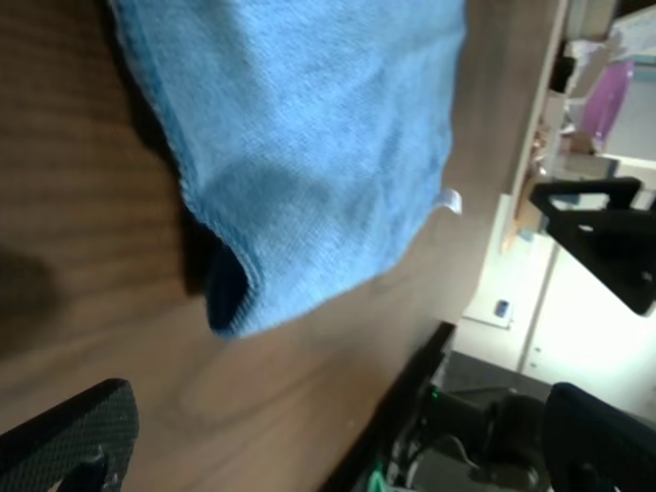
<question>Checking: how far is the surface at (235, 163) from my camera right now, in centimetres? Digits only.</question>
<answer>13</answer>
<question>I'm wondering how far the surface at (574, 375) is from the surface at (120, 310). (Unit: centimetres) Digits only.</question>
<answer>367</answer>
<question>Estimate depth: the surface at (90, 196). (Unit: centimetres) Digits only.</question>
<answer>10</answer>
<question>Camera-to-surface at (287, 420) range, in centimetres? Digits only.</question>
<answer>24</answer>
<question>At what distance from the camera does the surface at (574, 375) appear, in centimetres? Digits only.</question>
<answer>316</answer>
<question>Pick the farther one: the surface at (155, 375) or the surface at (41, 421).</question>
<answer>surface at (155, 375)</answer>
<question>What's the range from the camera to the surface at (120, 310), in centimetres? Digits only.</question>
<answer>12</answer>
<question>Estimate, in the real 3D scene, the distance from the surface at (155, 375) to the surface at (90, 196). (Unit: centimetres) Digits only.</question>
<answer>6</answer>
